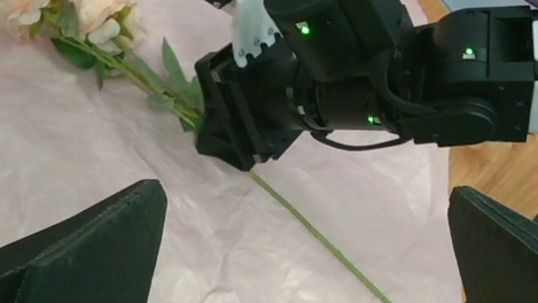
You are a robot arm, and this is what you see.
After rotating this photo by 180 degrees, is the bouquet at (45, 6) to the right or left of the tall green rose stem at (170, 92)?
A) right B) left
A)
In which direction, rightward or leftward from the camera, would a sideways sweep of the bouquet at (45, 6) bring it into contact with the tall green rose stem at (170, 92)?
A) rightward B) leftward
A)
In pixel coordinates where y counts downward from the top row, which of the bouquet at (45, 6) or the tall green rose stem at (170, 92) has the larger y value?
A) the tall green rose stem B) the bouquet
A)
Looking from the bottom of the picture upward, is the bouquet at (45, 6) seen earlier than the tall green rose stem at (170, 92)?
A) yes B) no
B)
